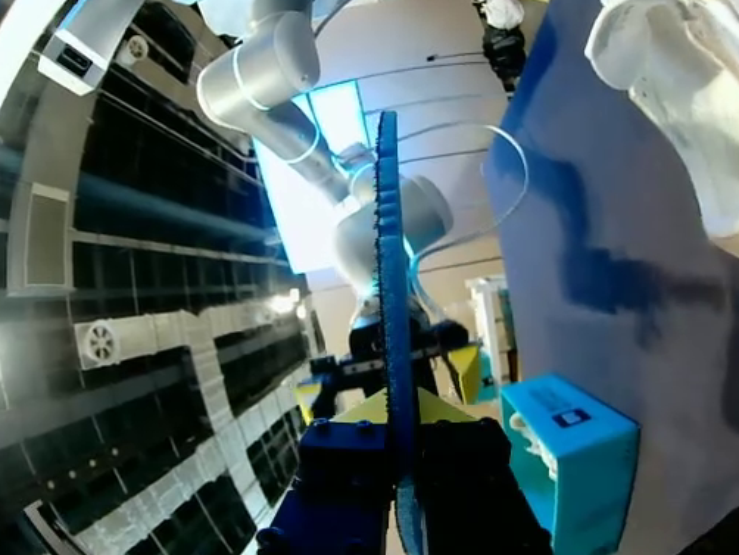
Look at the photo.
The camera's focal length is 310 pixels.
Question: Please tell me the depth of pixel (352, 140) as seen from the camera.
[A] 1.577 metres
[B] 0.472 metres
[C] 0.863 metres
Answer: A

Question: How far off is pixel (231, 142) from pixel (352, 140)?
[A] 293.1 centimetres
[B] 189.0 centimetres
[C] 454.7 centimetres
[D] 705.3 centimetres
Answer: C

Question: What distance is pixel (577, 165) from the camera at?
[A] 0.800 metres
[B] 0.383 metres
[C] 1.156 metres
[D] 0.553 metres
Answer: B

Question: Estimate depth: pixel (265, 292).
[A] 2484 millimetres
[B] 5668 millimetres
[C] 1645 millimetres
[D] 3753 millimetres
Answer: B

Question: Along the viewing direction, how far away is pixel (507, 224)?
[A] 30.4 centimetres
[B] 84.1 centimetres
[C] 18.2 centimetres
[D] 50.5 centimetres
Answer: B

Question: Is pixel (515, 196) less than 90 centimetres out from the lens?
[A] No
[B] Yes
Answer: B

